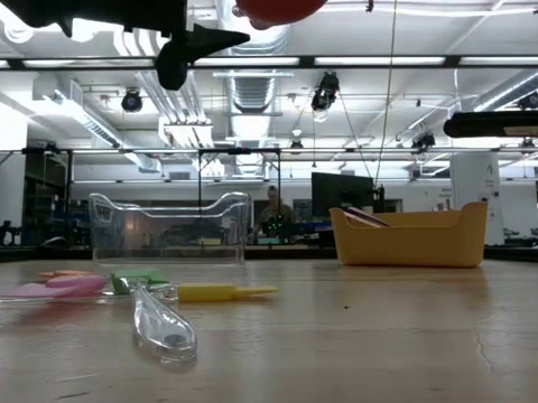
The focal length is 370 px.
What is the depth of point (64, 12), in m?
0.382
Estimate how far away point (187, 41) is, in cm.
43.6
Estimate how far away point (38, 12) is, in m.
0.405
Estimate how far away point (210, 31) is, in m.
0.448
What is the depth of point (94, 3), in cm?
38.5
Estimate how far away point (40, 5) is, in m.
0.397
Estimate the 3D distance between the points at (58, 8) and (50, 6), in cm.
0.9
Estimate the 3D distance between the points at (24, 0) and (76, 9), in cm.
5.3
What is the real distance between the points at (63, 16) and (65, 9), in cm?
1.1
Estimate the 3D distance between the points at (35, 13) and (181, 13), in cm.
16.0
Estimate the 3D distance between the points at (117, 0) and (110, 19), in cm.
2.7
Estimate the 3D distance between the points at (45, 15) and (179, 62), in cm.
15.5
